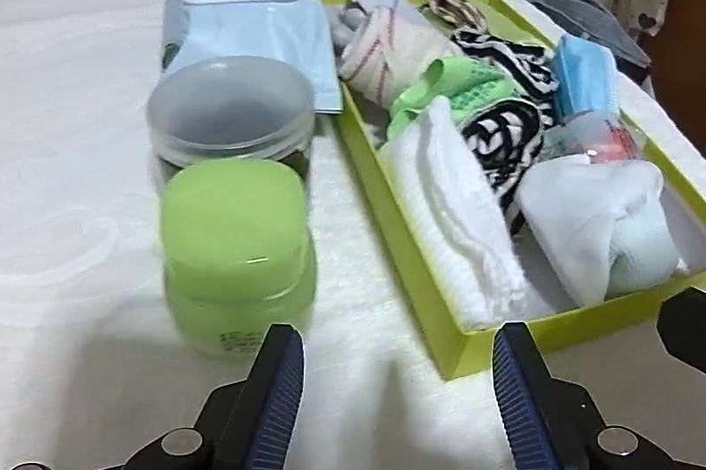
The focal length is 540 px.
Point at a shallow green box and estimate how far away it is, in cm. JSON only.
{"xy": [457, 352], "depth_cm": 18.0}
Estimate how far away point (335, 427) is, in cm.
17.5
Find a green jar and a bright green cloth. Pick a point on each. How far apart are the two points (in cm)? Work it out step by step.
Green jar: at (237, 245), depth: about 15.4 cm
Bright green cloth: at (471, 82), depth: about 25.1 cm
Difference in the image plane: about 10.7 cm
Depth difference = 25.1 - 15.4 = 9.7 cm
Total distance = sqrt(difference in the image plane^2 + depth difference^2) = sqrt(10.7^2 + 9.7^2) = 14.4 cm
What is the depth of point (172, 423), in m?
0.165
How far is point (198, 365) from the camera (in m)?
0.184
